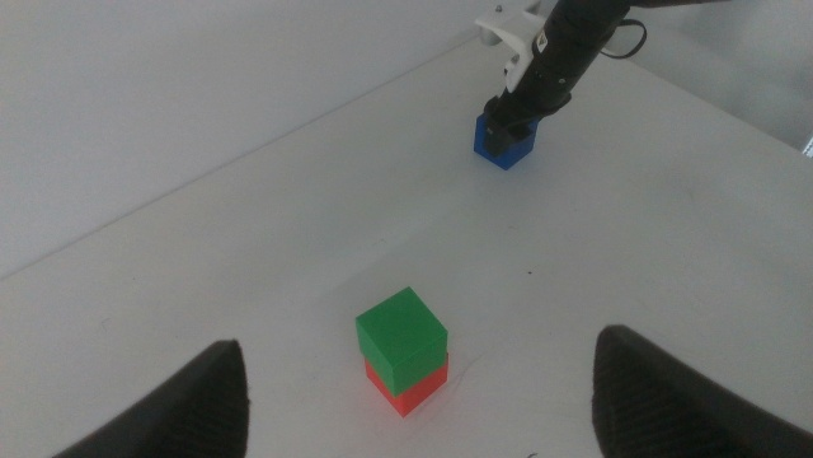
lateral gap from the fingertips to the green cube: Left 7 mm.
the green cube approach-axis distance ahead of gripper: 261 mm.
